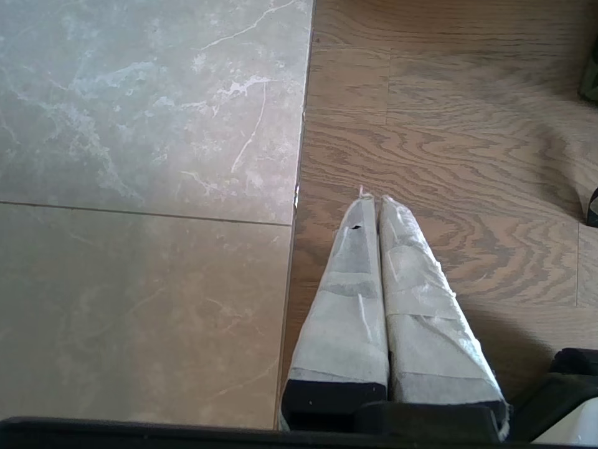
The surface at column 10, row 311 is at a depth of 25.7in.
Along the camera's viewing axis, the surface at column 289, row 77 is 25.4in out.
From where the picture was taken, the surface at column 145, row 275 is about 24.7in away.
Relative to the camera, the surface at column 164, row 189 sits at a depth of 25.2in.
